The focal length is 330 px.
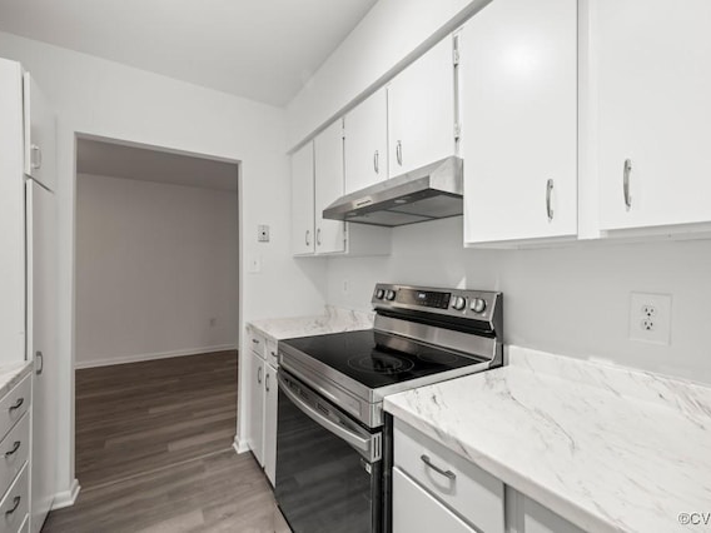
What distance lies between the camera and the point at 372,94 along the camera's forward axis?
164 cm

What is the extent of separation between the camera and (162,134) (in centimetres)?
212

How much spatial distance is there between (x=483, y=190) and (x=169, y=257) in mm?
4815

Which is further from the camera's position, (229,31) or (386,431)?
(229,31)

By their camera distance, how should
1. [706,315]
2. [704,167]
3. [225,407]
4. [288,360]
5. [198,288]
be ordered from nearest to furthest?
[704,167], [706,315], [288,360], [225,407], [198,288]

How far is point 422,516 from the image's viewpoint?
0.87 metres

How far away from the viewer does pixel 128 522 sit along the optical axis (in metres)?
1.64

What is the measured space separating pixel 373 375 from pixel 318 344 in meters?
0.52

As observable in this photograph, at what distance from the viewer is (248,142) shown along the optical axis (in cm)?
241

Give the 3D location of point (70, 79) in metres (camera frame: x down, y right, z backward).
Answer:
(-1.07, -1.62, -1.88)

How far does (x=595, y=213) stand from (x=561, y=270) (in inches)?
15.8

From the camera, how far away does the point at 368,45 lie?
5.26ft

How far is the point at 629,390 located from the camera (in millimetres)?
988

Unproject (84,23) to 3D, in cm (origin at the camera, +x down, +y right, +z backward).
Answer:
(-123, -137, -167)

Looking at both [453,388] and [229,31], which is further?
[229,31]

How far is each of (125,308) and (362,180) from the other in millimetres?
4328

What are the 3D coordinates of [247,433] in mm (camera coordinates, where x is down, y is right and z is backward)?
(1156, -751, -2288)

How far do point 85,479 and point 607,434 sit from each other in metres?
2.65

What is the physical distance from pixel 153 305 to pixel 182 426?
2.59 m

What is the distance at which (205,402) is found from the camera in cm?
312

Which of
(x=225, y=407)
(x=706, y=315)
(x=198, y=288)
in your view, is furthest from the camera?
(x=198, y=288)

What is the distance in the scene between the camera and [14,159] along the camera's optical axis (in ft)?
4.25

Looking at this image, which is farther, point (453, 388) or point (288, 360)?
point (288, 360)
